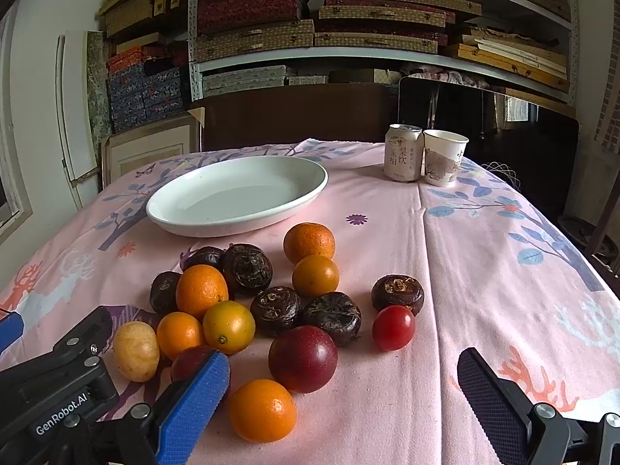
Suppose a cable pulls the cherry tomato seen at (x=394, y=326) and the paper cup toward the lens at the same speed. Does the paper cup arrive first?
no
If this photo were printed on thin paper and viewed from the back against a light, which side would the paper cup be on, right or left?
left
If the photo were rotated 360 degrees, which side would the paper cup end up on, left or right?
right
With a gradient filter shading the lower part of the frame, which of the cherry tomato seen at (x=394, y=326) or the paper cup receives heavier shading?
the cherry tomato
